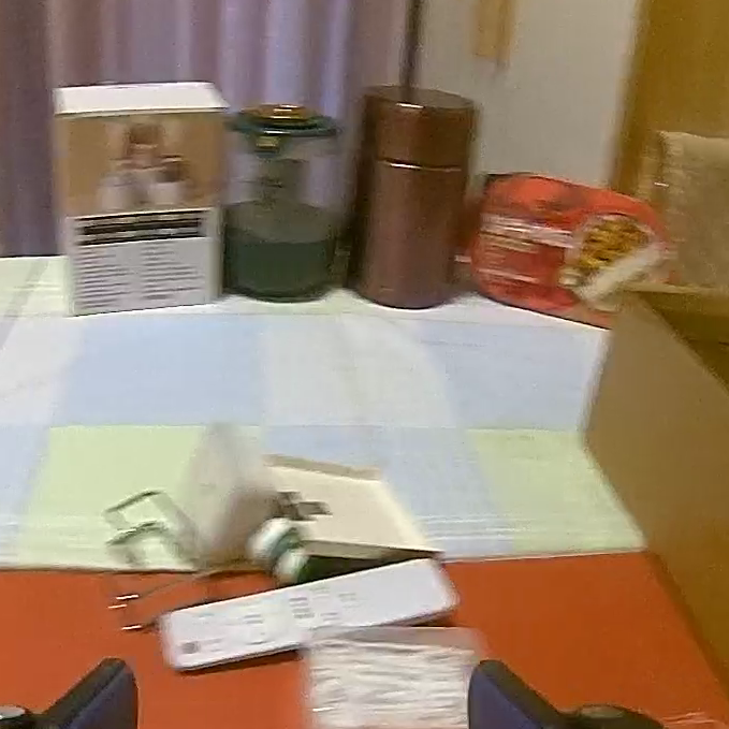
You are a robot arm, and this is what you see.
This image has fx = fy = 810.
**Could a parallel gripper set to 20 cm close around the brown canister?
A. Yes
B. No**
A.

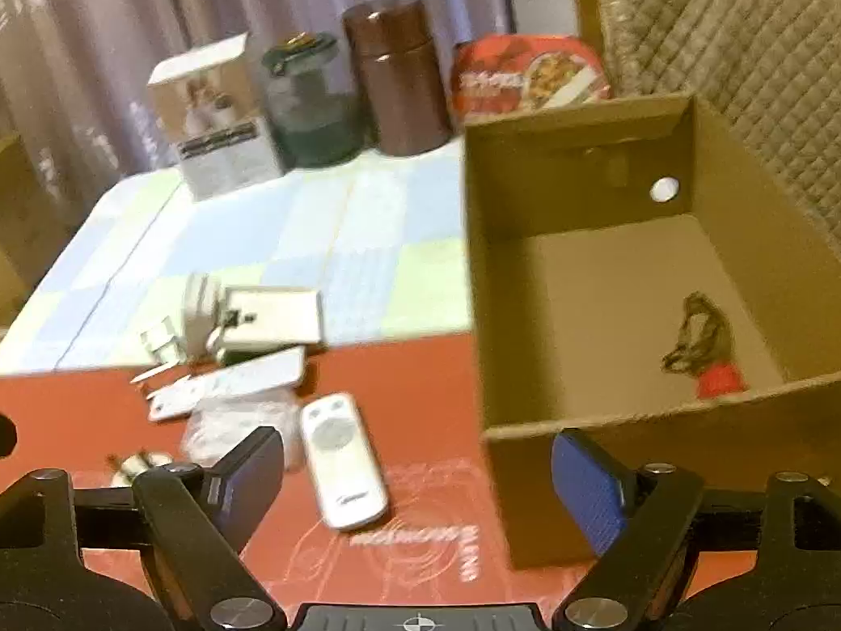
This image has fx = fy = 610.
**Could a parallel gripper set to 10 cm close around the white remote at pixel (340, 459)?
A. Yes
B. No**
A.

